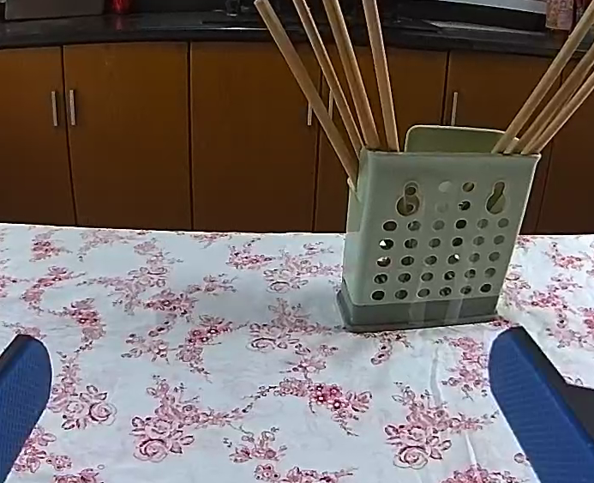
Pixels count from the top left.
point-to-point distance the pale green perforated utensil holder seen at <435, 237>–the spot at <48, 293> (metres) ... 0.31
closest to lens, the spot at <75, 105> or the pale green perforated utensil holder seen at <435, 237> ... pale green perforated utensil holder seen at <435, 237>
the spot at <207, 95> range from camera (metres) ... 1.46
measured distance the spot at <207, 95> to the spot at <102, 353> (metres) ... 1.22
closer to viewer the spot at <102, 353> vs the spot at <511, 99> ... spot at <102, 353>
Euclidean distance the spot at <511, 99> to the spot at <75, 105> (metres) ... 1.35
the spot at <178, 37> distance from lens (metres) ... 1.38
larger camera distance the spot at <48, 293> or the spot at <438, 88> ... spot at <438, 88>
